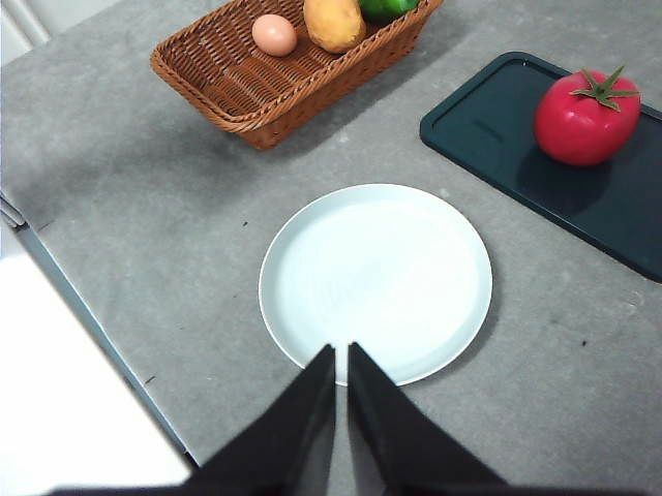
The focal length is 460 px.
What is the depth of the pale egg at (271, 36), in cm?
51.8
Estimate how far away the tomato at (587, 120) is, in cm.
37.8
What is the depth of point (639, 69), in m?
0.48
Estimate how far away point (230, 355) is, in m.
0.37
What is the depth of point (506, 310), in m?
0.36
